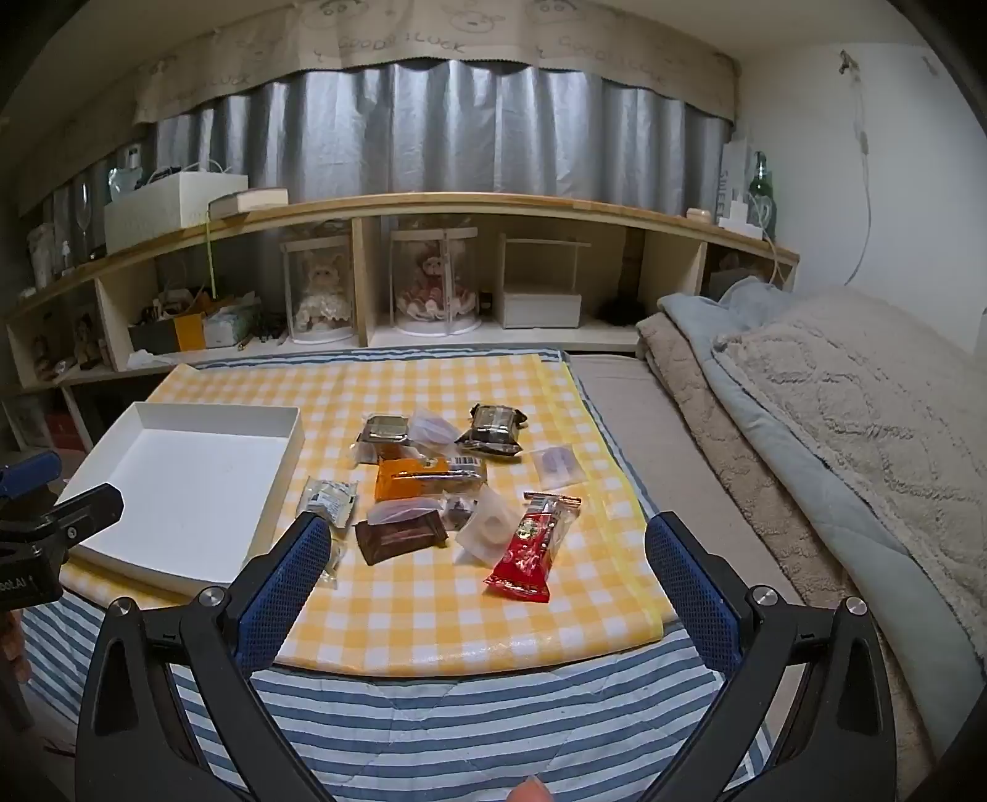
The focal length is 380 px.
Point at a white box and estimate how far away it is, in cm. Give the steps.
Location: (525, 307)
Edges: (540, 288), (540, 327)
Apparent size = 327 - 288 = 39 px
Actual size ≈ 8.3 cm
Depth = focal length · actual size / apparent size = 380 · 8.3 / 39 = 80.9 cm
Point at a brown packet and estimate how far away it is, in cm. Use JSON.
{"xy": [382, 541], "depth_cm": 35.0}
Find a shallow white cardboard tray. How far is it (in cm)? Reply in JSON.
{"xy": [200, 477], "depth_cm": 38.2}
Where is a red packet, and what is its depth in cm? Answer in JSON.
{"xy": [522, 569], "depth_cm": 31.7}
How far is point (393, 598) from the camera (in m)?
0.307
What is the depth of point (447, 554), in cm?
35.8
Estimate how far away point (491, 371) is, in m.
0.623
